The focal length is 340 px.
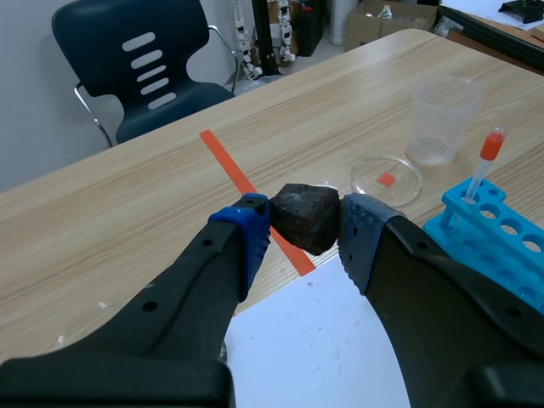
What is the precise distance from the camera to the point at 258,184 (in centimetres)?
47.0

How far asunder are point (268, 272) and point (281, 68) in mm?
2100

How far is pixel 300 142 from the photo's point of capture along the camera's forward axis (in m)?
0.520

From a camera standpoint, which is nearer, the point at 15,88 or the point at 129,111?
the point at 15,88

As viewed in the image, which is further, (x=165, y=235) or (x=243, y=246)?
(x=165, y=235)

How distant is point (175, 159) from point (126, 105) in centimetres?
76.2

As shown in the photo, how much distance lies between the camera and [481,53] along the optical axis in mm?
627

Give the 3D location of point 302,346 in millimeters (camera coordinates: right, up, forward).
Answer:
(26, -132, 322)

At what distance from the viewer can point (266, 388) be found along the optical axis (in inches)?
11.84

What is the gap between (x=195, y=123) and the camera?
58.7cm

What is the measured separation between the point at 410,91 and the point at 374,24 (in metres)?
1.651

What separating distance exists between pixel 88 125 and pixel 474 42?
1234 mm

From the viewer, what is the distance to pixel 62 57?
979mm

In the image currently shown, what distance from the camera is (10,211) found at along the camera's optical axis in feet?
1.619

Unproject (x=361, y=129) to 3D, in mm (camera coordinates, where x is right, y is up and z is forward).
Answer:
(136, 126, 523)

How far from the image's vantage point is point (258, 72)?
2.009 meters

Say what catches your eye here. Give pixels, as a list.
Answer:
- dark mineral (306, 214)

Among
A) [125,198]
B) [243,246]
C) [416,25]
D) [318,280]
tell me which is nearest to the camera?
[243,246]
